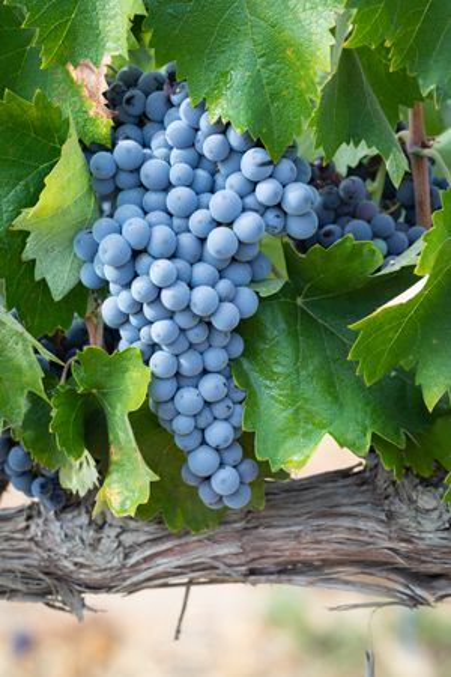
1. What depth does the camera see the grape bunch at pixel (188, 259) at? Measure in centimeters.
Around 82.2 cm.
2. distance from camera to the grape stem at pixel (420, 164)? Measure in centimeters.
Around 94.6 cm.
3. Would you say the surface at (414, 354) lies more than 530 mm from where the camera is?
Yes.
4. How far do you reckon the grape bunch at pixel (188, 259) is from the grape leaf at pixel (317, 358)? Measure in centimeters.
Around 8.5 cm.
